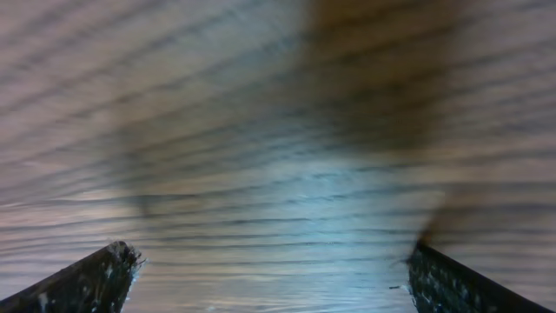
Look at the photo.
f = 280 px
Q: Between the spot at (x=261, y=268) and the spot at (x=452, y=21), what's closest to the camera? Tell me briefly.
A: the spot at (x=452, y=21)
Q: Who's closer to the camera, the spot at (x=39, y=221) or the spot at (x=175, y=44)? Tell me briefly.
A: The spot at (x=175, y=44).
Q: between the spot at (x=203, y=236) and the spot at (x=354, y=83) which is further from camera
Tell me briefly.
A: That would be the spot at (x=203, y=236).
